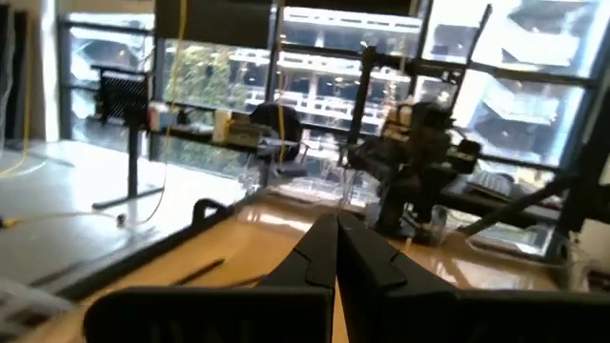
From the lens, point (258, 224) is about 0.7 m away.
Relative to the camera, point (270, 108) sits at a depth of 2.6 m.
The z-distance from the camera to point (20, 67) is 3.9 m.
